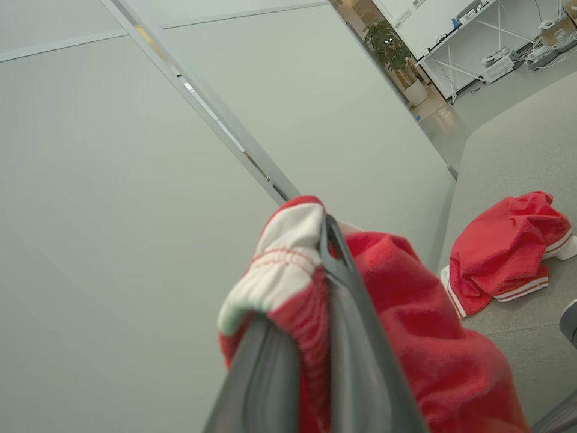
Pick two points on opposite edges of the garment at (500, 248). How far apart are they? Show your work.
Real span ≈ 16.0 cm
Opposite edges: (475, 219), (537, 290)
Span in the image = √((537 - 475)² + (290 - 219)²) = 94 px
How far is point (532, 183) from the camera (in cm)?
63.9
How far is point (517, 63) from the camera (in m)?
3.01
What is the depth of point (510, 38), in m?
3.06
